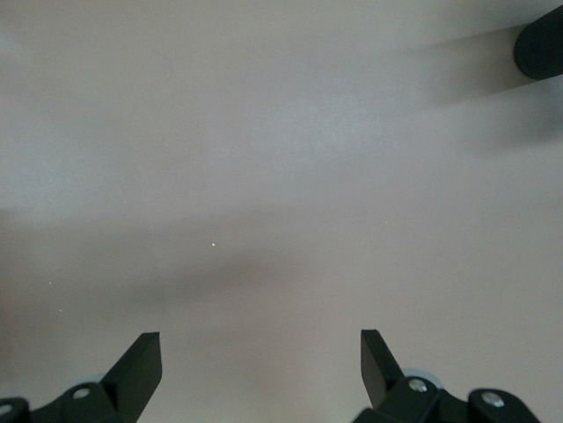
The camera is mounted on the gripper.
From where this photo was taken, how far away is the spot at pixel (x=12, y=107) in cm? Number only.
57.7
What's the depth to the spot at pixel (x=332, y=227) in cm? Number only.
60.9
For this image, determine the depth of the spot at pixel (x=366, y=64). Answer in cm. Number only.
56.9
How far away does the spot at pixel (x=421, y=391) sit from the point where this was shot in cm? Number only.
10.2
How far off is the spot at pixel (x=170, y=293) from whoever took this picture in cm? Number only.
62.6
